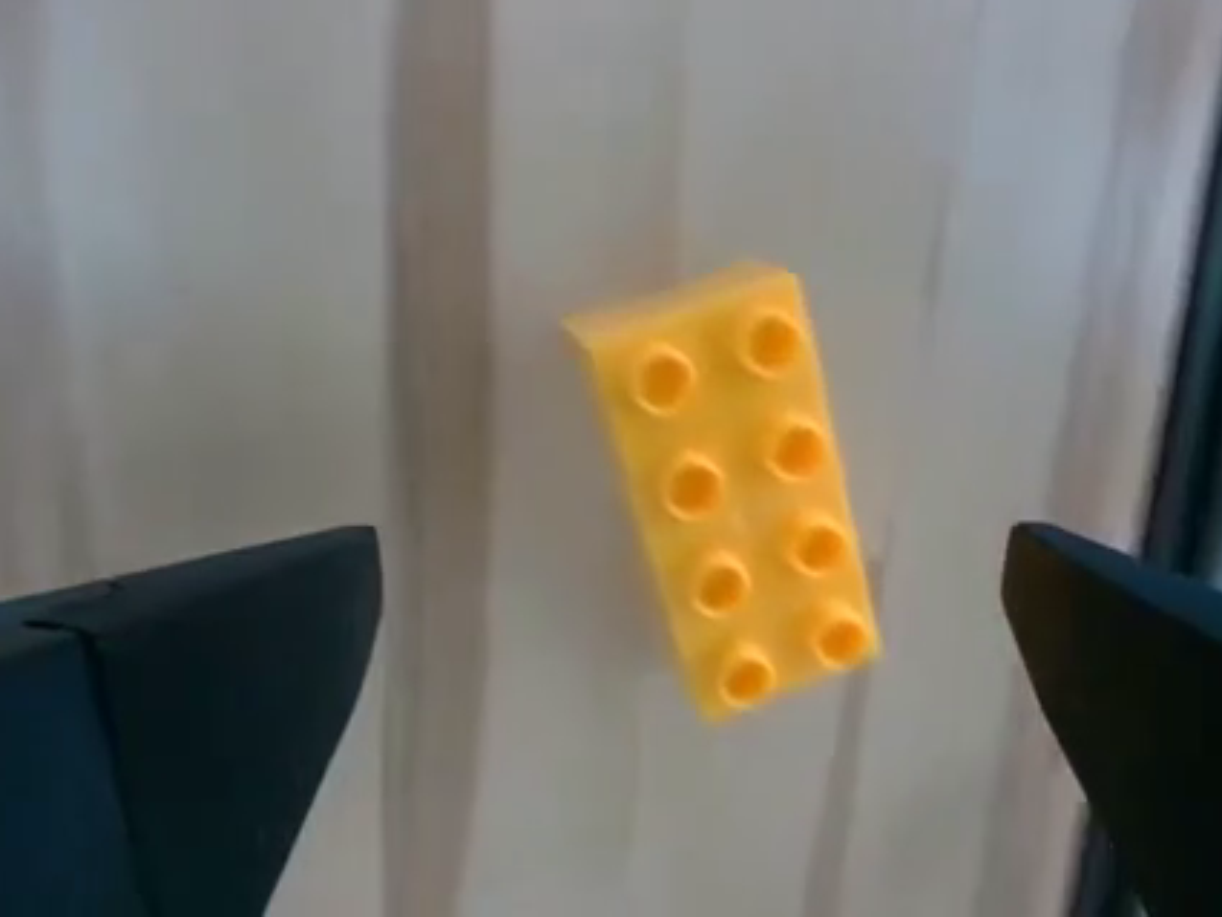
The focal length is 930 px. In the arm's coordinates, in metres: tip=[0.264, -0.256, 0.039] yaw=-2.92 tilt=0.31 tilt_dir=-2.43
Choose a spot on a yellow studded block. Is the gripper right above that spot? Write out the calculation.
Yellow studded block: pixel (726, 492)
Spot straight below the gripper: (646, 516)
Gap right in the image ≈ 0.011 m
Gap up in the image ≈ 0.003 m
Image right, in the arm's axes = (cos(yaw), sin(yaw)) = (cos(-2.92), sin(-2.92)) = (-0.976, -0.220)
Image up, in the arm's axes = (-sin(yaw), cos(yaw)) = (0.220, -0.976)
Move = gap right · image right + gap up · image up = 0.011 · (-0.976, -0.220) + 0.003 · (0.220, -0.976) = (-0.010, -0.005) m
New position = tip + move = (0.264, -0.256) + (-0.010, -0.005) = (0.254, -0.261) m
Length of the move = √((-0.010)² + (-0.005)²) = 0.011 m
Lined up (within 0.02 m)? 0.011 < 0.02, so yes
